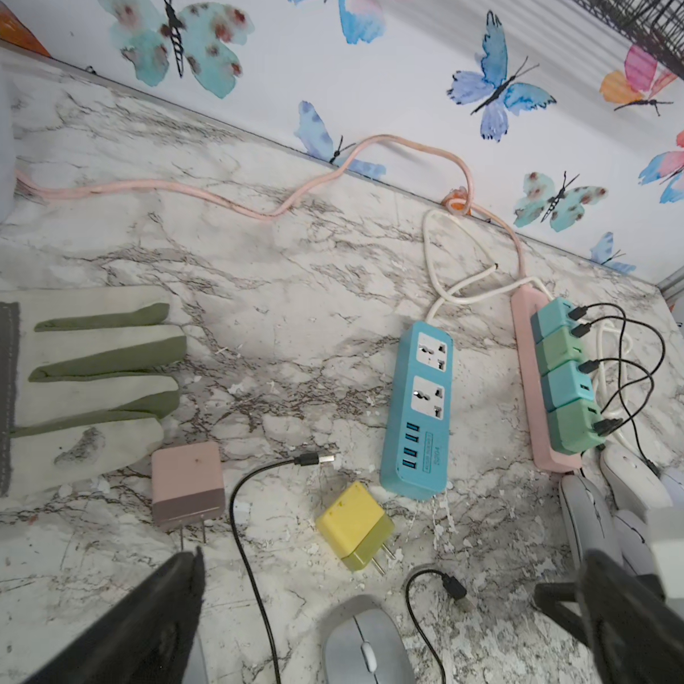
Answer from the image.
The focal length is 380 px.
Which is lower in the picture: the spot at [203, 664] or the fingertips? The spot at [203, 664].
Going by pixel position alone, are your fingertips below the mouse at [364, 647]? No.
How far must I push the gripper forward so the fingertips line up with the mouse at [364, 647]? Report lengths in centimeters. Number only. 8.0
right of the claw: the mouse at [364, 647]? No.
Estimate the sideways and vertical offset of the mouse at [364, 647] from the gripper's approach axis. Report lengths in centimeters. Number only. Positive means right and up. -1.2, -18.9
